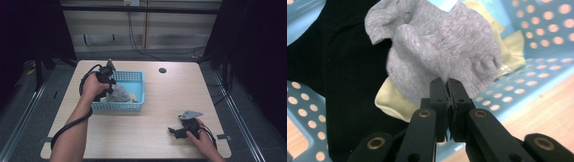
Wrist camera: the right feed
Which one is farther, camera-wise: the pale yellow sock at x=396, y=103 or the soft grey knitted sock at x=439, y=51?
pale yellow sock
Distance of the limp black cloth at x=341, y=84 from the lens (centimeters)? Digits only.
17
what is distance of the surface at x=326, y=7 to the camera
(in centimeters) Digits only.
16
